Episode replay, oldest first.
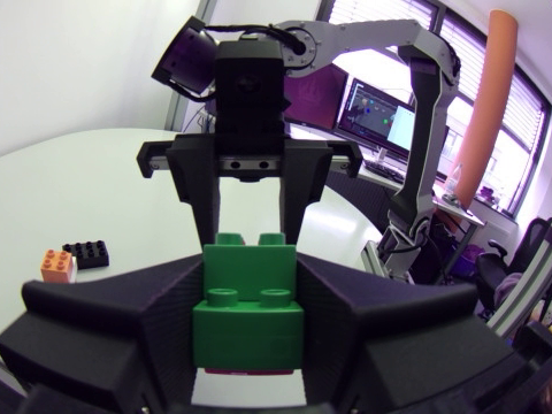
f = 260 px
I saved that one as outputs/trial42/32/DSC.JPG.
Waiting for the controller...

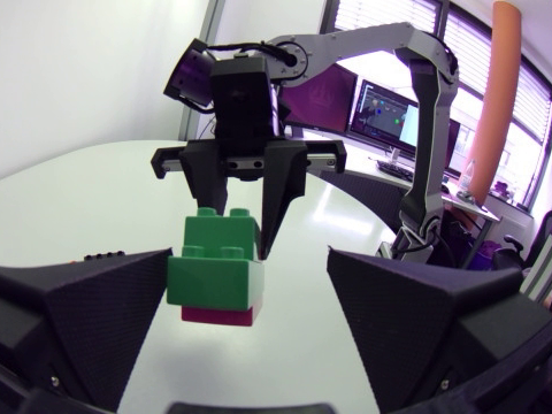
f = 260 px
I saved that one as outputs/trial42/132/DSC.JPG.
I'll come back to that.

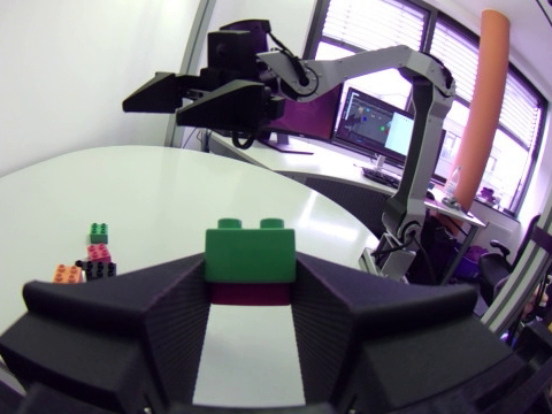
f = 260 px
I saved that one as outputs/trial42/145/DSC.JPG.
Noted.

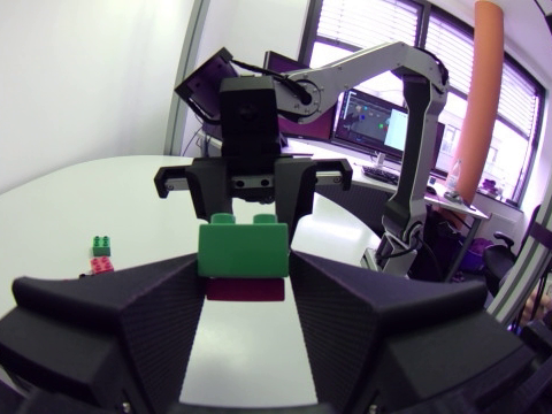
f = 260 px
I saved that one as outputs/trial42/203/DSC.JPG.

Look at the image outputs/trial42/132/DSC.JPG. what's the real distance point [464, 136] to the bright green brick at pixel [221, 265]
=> 109.4 inches
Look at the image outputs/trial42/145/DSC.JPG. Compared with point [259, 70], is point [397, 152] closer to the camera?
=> No
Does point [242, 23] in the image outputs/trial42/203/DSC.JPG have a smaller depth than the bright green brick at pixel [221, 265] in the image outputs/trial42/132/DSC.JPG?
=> No
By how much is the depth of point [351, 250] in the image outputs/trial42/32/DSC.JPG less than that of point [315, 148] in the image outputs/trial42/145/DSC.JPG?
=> 49.6 inches
